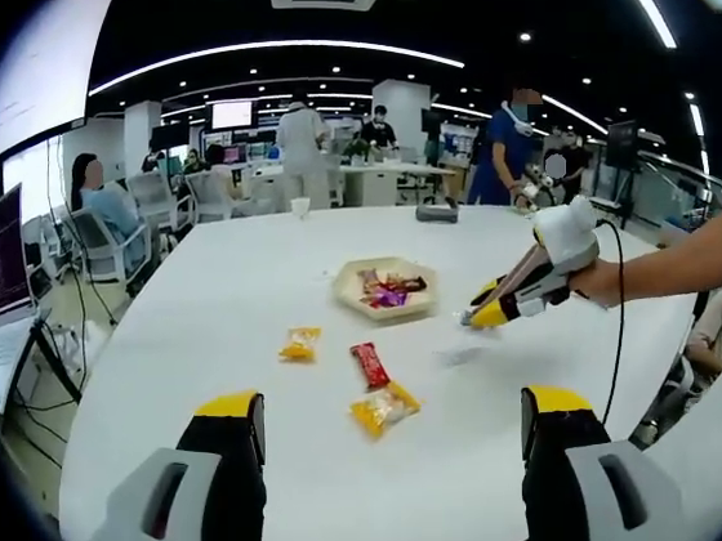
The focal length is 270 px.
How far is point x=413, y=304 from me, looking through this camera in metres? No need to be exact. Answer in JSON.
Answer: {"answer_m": 0.5}
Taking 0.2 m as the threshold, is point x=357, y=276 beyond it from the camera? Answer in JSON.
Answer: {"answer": true}
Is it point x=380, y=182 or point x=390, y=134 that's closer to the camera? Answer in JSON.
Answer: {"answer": "point x=380, y=182"}
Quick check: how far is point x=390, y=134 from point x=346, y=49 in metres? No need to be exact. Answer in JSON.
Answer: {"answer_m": 2.0}
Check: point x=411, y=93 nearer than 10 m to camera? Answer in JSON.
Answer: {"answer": true}
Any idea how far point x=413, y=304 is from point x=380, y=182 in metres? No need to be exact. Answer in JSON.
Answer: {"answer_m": 2.6}
